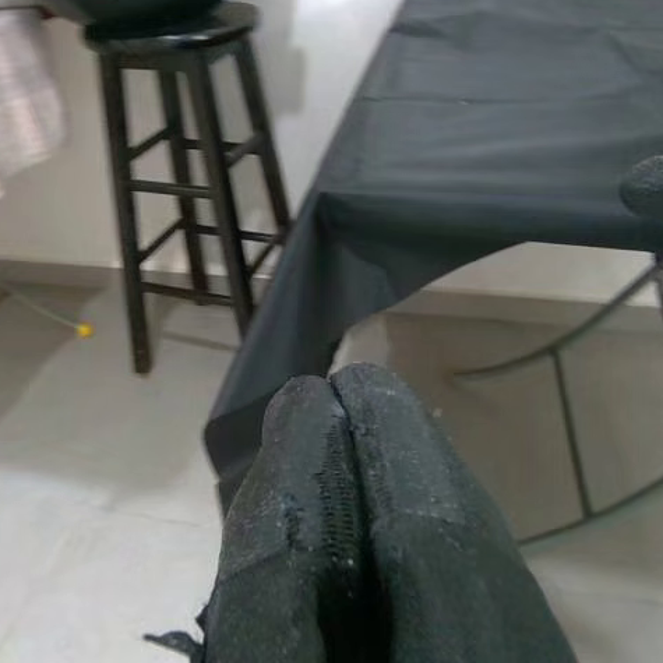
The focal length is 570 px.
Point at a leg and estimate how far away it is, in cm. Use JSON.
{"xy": [112, 76], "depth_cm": 86.9}
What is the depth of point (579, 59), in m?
0.48
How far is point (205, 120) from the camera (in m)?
0.85
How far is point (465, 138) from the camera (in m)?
0.37
